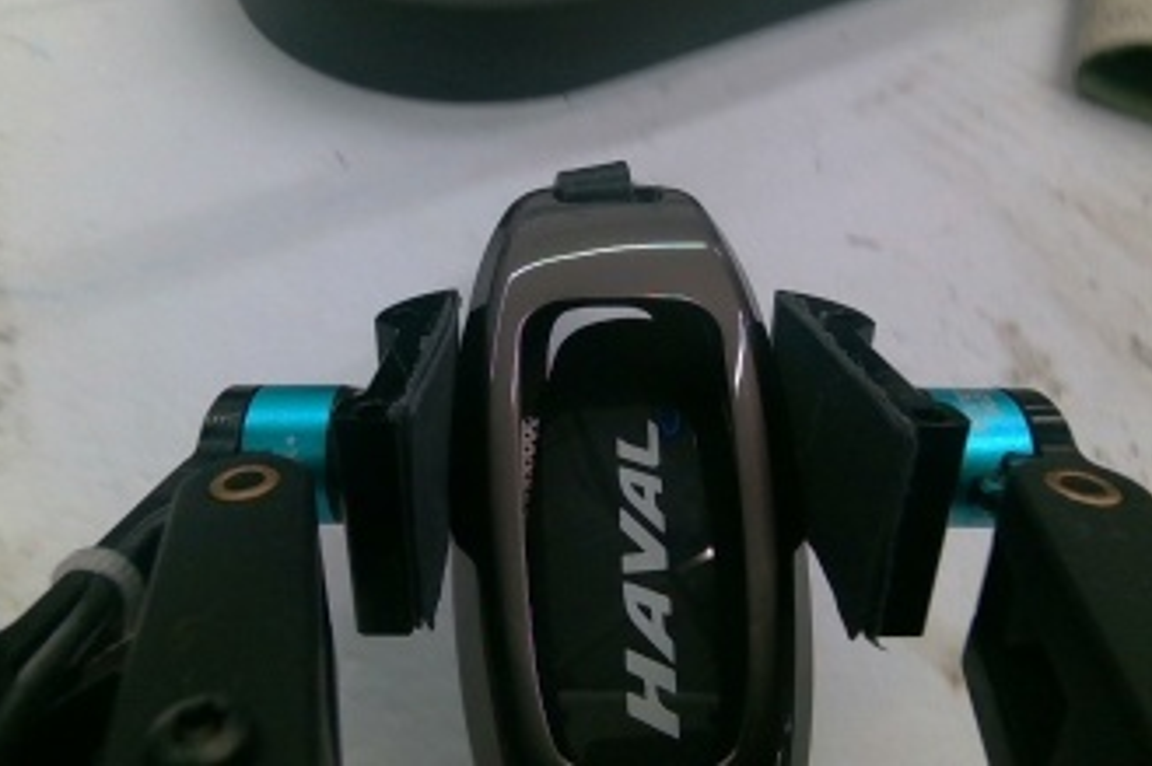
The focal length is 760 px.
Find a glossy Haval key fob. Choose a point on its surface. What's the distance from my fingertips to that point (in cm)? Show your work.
Where the fingertips would meet: pixel (619, 389), depth ~ 11.2 cm
Glossy Haval key fob: pixel (628, 585), depth ~ 9.0 cm
Ahead = object depth - fingertip depth = 9.0 - 11.2 = -2.2 cm
Right of the fingertips ~ -0.1 cm
Down from the fingertips ~ 2.2 cm
Total distance = sqrt(ahead**2 + right**2 + down**2) = sqrt((-2.2)**2 + (-0.1)**2 + 2.2**2) = 3.1 cm
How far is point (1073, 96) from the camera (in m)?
0.240
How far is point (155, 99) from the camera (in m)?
0.201
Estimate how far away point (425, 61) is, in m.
0.198
